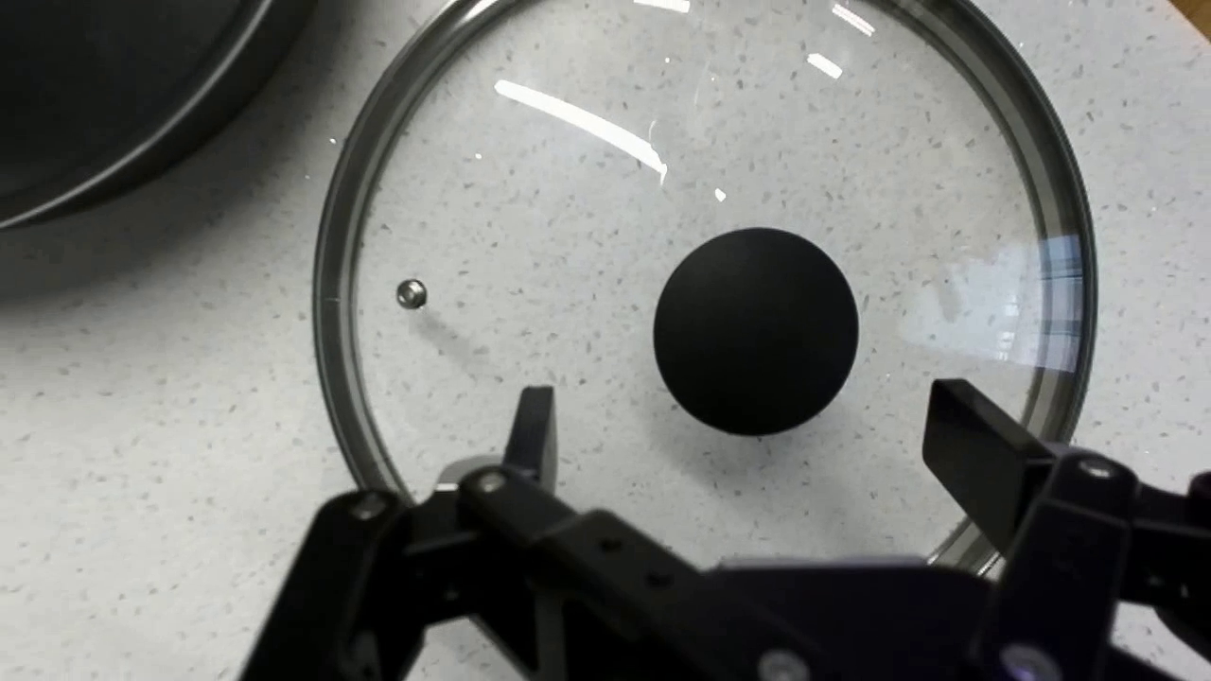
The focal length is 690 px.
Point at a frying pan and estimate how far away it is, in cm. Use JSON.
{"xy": [105, 86], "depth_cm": 23.1}
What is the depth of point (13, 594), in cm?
25.1
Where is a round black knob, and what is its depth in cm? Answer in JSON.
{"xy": [757, 332], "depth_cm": 19.0}
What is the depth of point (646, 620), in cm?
7.7
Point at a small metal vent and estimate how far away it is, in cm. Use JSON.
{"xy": [412, 295], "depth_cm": 23.1}
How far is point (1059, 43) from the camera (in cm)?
25.6
